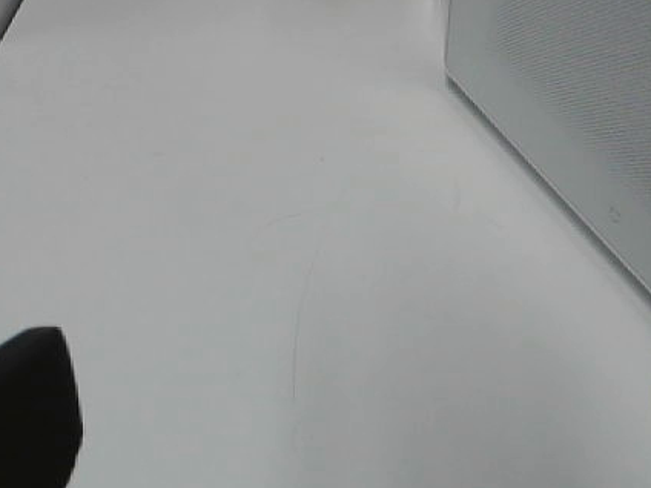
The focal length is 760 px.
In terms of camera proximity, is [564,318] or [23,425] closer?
[23,425]

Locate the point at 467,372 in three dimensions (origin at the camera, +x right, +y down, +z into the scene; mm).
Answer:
(74, 67, 397)

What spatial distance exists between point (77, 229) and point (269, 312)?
0.14m

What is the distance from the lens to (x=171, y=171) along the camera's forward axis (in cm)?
50.0

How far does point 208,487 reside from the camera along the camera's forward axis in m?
0.37

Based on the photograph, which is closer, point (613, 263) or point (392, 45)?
point (613, 263)

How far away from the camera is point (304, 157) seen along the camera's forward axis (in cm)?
50.0

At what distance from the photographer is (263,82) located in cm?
55.0

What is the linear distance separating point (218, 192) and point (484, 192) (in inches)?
6.62

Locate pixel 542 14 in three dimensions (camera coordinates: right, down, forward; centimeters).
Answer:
(11.7, -12.4, 39.8)

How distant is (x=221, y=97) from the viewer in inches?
21.32

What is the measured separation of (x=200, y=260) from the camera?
45.3 centimetres

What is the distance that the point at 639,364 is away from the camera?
0.39m

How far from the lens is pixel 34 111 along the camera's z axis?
0.54m

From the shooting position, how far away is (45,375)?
0.375ft

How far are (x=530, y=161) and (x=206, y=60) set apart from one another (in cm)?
25.4

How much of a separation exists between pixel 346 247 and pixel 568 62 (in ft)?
0.54

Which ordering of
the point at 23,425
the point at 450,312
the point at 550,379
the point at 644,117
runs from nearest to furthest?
the point at 23,425 < the point at 644,117 < the point at 550,379 < the point at 450,312

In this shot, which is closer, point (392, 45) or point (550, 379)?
point (550, 379)

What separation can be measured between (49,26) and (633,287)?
472 mm

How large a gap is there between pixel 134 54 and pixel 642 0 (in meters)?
0.38

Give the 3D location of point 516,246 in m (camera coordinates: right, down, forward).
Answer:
(0.113, 0.001, 0.444)

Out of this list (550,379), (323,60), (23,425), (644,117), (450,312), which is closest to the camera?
(23,425)
